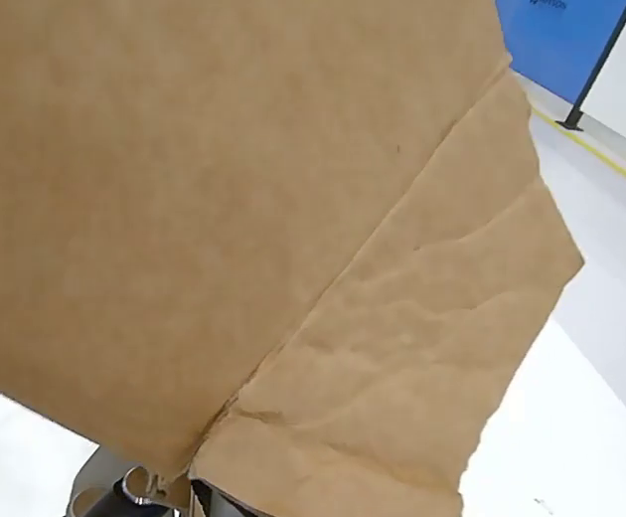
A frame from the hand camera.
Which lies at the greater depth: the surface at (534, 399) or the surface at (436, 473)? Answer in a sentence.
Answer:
Between the surface at (534, 399) and the surface at (436, 473), the object deeper in the scene is the surface at (534, 399).
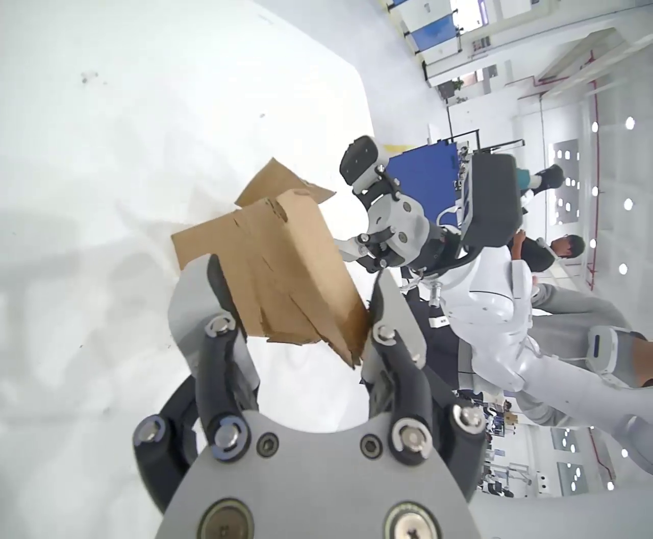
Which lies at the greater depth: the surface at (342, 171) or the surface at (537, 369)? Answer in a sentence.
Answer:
Between the surface at (342, 171) and the surface at (537, 369), the object deeper in the scene is the surface at (537, 369).
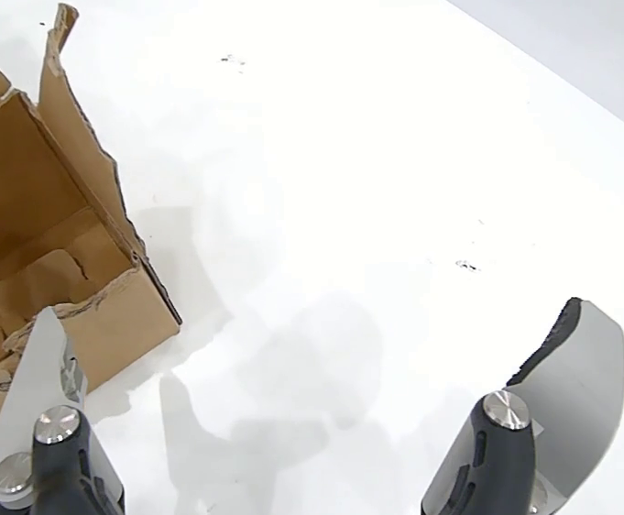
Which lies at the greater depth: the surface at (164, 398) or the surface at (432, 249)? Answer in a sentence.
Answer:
Between the surface at (164, 398) and the surface at (432, 249), the object deeper in the scene is the surface at (432, 249).
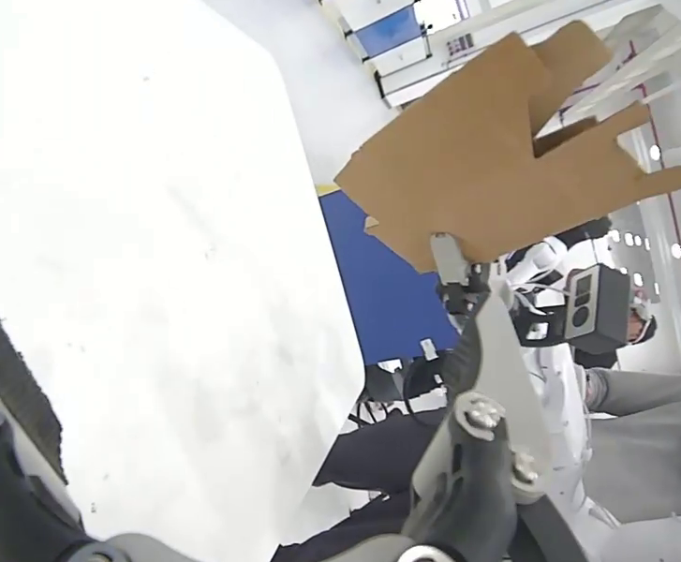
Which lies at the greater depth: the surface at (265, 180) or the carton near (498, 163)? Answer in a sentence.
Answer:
Between the surface at (265, 180) and the carton near (498, 163), the object deeper in the scene is the surface at (265, 180).
